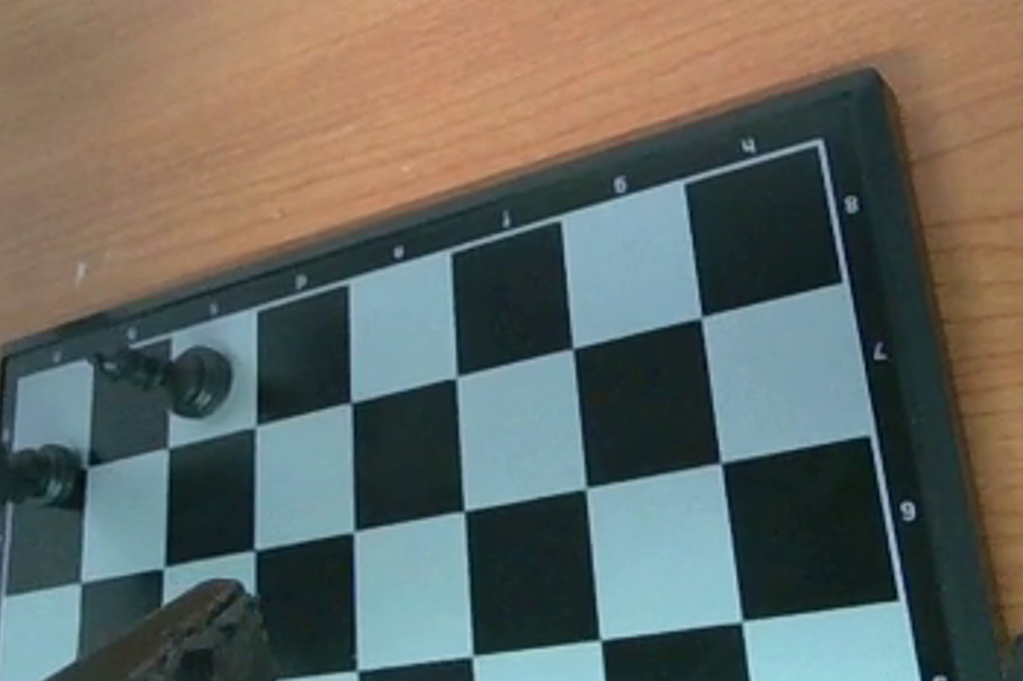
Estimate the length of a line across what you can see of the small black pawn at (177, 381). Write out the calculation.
Real size ≈ 3.1 cm
Endpoints: (115, 381), (232, 381)
Size in pixels = 232 − 115 = 117 px
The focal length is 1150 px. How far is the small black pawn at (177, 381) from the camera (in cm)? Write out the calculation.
Distance from the camera = focal length × real size / size in pixels = 1150 × 3.1 / 117 = 30.5 cm
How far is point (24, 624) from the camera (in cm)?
31.5
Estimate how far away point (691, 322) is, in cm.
24.8
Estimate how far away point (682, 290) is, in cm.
25.1
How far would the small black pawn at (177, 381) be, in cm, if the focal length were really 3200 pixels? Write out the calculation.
Distance from the camera = focal length × real size / size in pixels = 3200 × 3.1 / 117 = 84.8 cm
